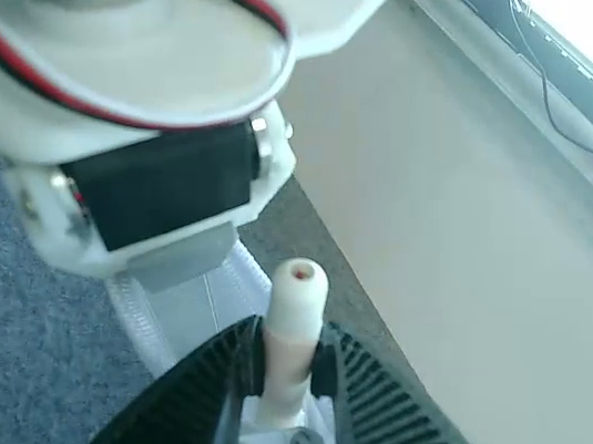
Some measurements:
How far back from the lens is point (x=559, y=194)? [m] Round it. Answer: Maybe 0.44 meters.
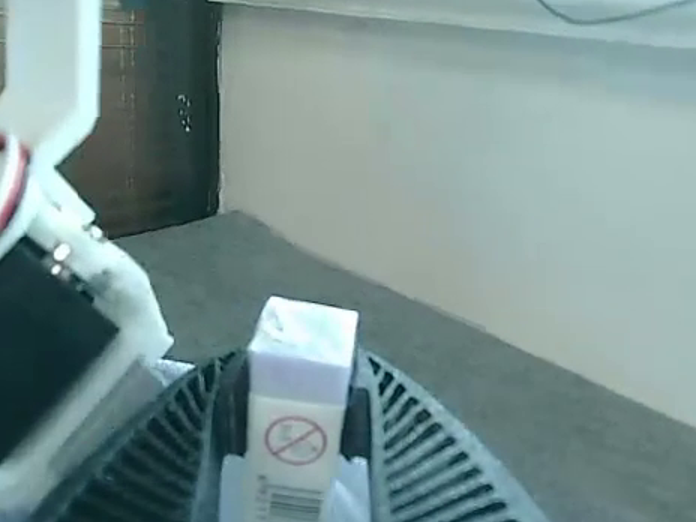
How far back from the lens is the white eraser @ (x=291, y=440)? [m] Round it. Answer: Maybe 0.12 meters.
